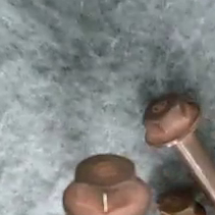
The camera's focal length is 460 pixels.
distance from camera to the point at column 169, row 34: 15.0 centimeters
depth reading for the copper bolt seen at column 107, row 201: 10.8 centimeters
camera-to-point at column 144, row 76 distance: 15.6 centimeters
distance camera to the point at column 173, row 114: 14.9 centimeters
